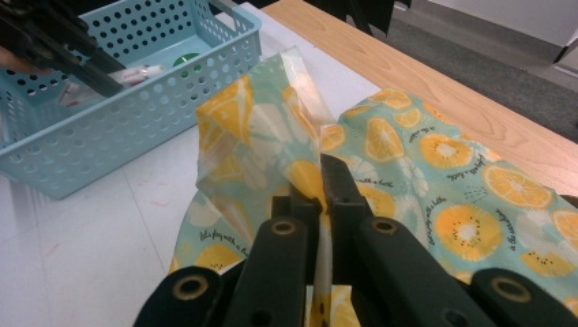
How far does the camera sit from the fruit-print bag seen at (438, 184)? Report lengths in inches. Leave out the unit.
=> 10.5
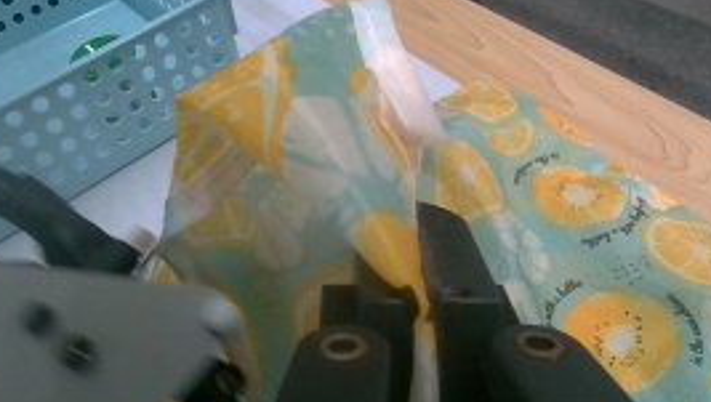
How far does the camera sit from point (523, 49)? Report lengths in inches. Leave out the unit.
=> 17.1
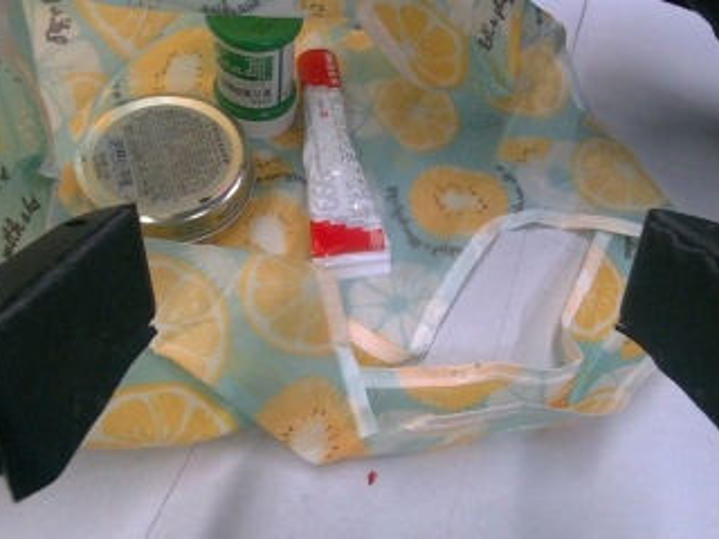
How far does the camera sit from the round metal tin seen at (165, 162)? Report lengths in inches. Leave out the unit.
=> 7.8
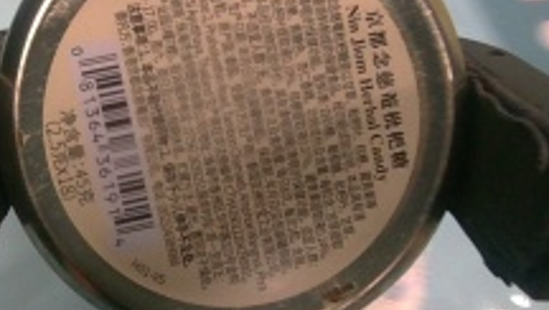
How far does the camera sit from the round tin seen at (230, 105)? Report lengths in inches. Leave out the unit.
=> 2.9
